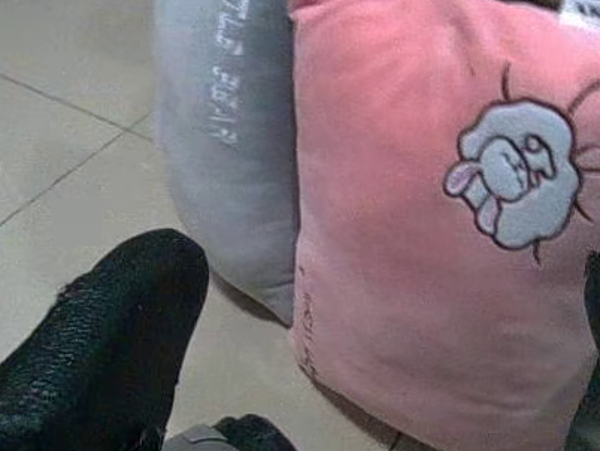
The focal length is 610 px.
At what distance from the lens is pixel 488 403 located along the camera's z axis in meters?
0.42

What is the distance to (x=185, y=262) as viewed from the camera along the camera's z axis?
0.09 m

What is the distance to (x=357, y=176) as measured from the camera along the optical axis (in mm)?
392

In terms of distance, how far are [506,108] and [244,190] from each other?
260 mm

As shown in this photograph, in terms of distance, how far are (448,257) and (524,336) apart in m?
0.07

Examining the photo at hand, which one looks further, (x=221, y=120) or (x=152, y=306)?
(x=221, y=120)

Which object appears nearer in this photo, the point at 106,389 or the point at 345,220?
the point at 106,389

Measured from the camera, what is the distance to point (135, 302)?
0.248 feet

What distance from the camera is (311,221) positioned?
45.8cm

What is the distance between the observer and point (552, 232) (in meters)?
0.32

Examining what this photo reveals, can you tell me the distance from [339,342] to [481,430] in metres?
0.13

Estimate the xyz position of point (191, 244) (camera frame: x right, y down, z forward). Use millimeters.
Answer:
(-17, 3, 101)

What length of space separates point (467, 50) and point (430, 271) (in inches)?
5.30

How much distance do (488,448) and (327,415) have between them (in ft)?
0.55

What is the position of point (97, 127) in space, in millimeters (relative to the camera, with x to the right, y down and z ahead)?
(-300, -146, 930)

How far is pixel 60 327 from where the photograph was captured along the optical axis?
7.0 cm

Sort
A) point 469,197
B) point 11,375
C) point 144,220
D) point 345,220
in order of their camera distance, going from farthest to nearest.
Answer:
point 144,220 > point 345,220 > point 469,197 > point 11,375

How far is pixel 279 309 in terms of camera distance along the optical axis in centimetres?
60.7

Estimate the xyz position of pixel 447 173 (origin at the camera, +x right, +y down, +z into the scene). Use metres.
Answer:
(0.085, -0.030, 0.344)

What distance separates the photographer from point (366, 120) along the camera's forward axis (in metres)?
0.37

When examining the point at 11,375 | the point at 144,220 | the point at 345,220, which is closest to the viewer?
the point at 11,375

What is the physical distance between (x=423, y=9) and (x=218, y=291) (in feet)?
1.39

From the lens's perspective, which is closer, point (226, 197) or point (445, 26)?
point (445, 26)
